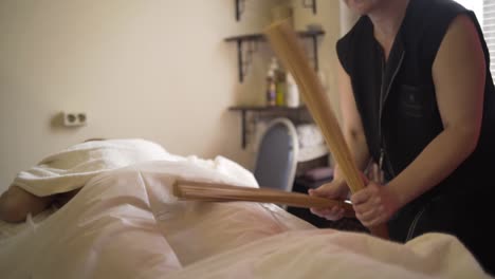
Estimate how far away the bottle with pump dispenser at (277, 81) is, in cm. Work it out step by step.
Endpoints: (275, 57), (274, 105)
Real size ≈ 30.2 cm
Size in pixels = √((275 - 274)² + (105 - 57)²) = 48 px
Focal length ≈ 380 px
Depth = focal length · real size / size in pixels = 380 · 30.2 / 48 = 239.1 cm
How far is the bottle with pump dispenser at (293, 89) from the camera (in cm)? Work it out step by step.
Endpoints: (289, 72), (289, 107)
Real size ≈ 21.1 cm
Size in pixels = 107 - 72 = 35 px
Depth = focal length · real size / size in pixels = 380 · 21.1 / 35 = 229.1 cm
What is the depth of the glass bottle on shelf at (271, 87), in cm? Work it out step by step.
Endpoints: (271, 69), (271, 105)
Real size ≈ 22.7 cm
Size in pixels = 105 - 69 = 36 px
Depth = focal length · real size / size in pixels = 380 · 22.7 / 36 = 239.6 cm
